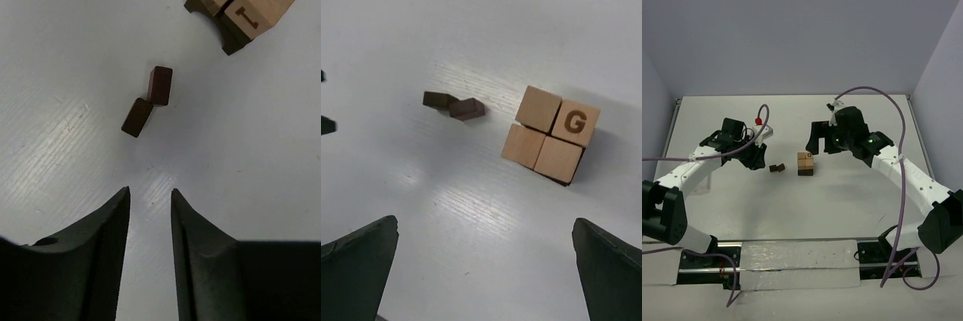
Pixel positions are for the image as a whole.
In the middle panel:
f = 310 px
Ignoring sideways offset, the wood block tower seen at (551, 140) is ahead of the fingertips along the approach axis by 105 millimetres.
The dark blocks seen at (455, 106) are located 196 millimetres from the end effector's fingertips.
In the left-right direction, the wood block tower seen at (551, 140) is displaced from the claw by 50 millimetres right.
